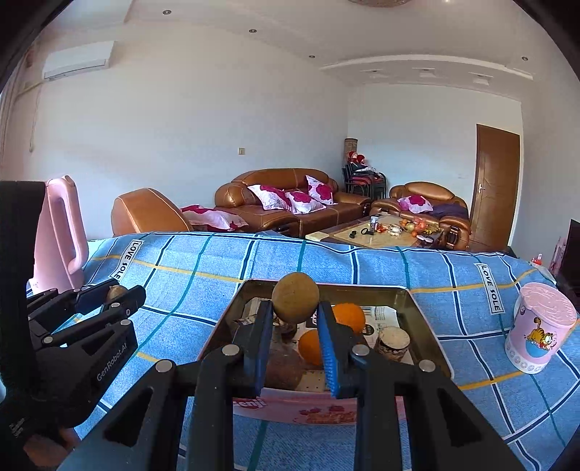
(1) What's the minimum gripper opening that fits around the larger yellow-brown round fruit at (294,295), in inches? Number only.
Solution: 1.1
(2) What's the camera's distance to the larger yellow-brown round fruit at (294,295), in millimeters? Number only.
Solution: 114
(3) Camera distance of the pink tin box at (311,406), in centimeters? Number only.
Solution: 12.5
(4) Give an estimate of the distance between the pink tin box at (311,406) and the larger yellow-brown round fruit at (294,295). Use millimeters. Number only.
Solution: 85
